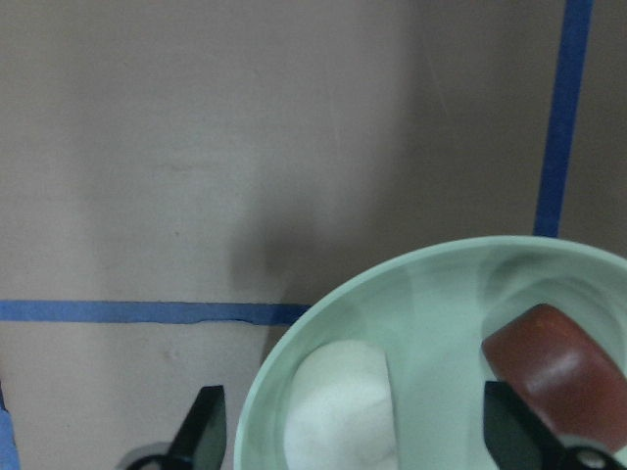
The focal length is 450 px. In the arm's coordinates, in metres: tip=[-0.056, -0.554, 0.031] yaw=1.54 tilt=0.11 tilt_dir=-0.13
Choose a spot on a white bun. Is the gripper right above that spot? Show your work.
White bun: at (338, 411)
Going straight down, the gripper lands at: (351, 399)
Error right in the image ≈ -0.005 m
Error up in the image ≈ -0.002 m
Image right, in the arm's axes = (cos(yaw), sin(yaw)) = (cos(1.54), sin(1.54)) = (0.031, 1.000)
Image up, in the arm's axes = (-sin(yaw), cos(yaw)) = (-1.000, 0.031)
Move = error right * image right + error up * image up = -0.005 * (0.031, 1.000) + (-0.002) * (-1.000, 0.031) = (0.002, -0.005) m
Target = tip + move = (-0.056, -0.554) + (0.002, -0.005) = (-0.054, -0.559) m
Length of the move = sqrt(0.002^2 + (-0.005)^2) = 0.005 m
Lined up (within 0.02 m)? 0.005 < 0.02, so yes
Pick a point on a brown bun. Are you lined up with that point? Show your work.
Brown bun: at (554, 367)
Going straight down, the gripper lands at: (351, 399)
Error right in the image ≈ 0.072 m
Error up in the image ≈ 0.008 m
Image right, in the arm's axes = (cos(yaw), sin(yaw)) = (cos(1.54), sin(1.54)) = (0.031, 1.000)
Image up, in the arm's axes = (-sin(yaw), cos(yaw)) = (-1.000, 0.031)
Move = error right * image right + error up * image up = 0.072 * (0.031, 1.000) + 0.008 * (-1.000, 0.031) = (-0.006, 0.072) m
Target = tip + move = (-0.056, -0.554) + (-0.006, 0.072) = (-0.062, -0.482) m
Length of the move = sqrt((-0.006)^2 + 0.072^2) = 0.072 m
Lined up (within 0.02 m)? 0.072 >= 0.02, so no
